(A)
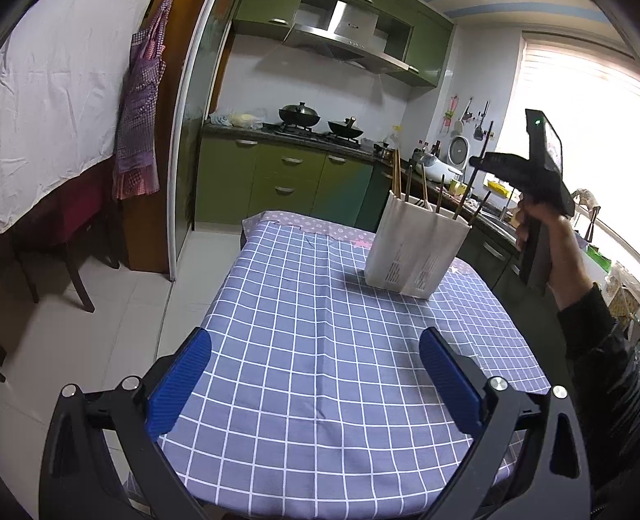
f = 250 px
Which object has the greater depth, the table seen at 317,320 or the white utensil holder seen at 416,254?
the white utensil holder
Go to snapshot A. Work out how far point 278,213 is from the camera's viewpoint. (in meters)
0.611m
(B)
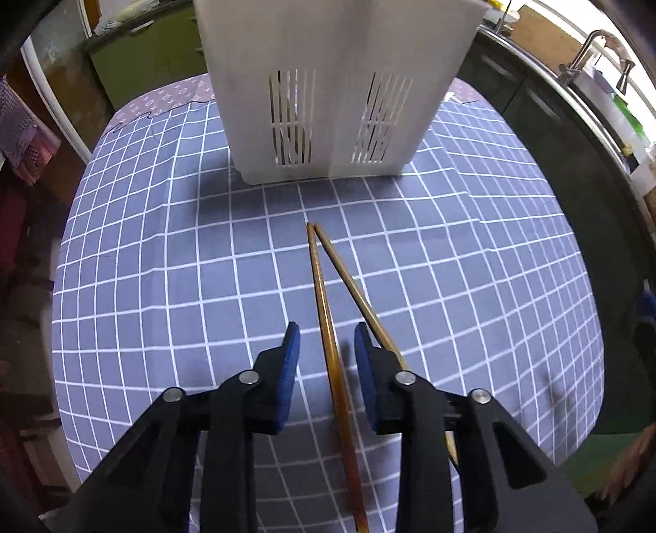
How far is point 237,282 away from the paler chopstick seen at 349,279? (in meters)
0.072m
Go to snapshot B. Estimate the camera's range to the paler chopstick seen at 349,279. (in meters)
0.162m
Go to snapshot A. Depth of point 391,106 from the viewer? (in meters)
2.119m
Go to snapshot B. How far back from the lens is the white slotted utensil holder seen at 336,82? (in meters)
0.106m
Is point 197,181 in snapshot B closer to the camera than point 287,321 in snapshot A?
yep
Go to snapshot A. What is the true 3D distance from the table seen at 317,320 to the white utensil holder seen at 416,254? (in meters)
0.194m
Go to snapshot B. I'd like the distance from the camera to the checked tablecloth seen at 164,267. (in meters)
0.155m
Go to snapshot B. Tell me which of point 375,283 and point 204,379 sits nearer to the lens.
point 204,379
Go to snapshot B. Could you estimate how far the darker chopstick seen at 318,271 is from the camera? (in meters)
0.163m
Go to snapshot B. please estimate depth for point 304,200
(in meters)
0.182m
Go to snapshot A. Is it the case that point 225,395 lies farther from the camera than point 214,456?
yep
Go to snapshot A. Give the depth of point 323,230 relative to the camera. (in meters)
0.584m
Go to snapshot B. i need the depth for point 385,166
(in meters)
0.183m
